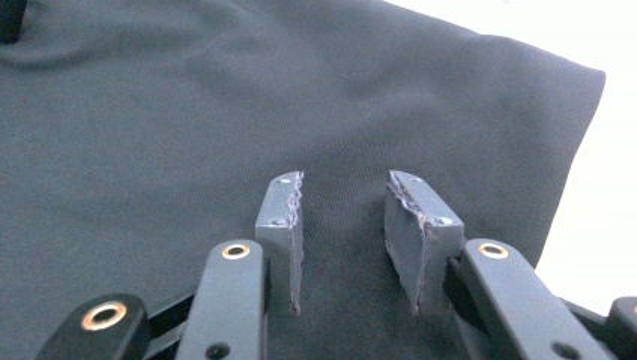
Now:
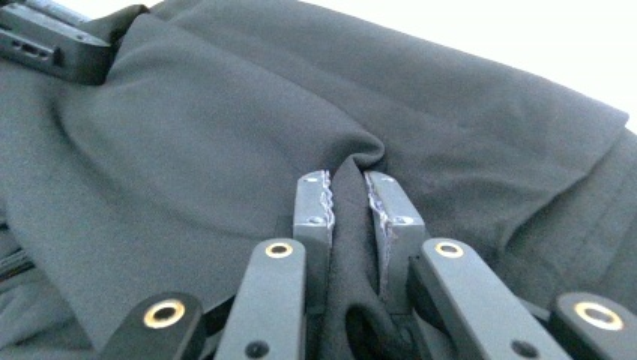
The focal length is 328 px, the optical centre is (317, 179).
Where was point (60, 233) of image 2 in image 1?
out of view
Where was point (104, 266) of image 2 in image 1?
out of view
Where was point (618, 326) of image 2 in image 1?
out of view
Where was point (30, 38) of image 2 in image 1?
out of view
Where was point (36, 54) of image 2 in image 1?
out of view
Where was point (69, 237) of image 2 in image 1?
out of view
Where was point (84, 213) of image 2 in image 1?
out of view
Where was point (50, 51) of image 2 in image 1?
out of view
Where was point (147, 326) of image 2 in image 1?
on the gripper
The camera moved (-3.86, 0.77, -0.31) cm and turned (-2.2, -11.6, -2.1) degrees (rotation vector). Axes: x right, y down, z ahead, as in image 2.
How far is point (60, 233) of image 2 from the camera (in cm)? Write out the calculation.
In image 1: out of view, so can't triangulate
Depth by eye ≈ 14.0 cm
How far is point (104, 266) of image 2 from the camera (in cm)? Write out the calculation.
In image 1: out of view, so can't triangulate
Depth by eye ≈ 12.6 cm
